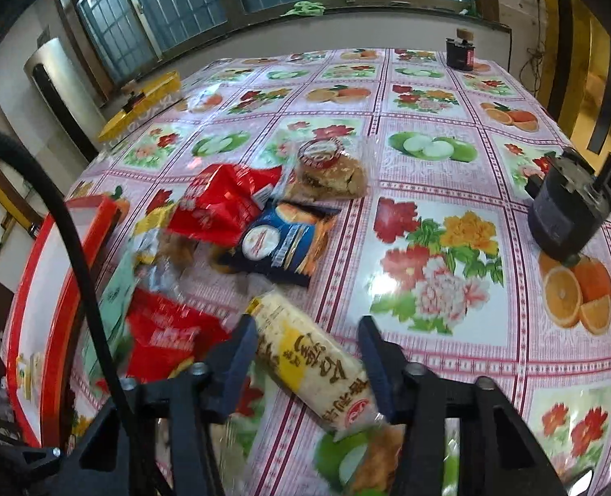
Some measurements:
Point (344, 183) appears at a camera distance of 6.6 inches.
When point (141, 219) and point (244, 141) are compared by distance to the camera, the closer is point (141, 219).
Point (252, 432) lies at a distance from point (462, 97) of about 16.2 inches.
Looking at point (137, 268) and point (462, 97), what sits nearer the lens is point (137, 268).
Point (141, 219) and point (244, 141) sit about 5.5 inches from each other.
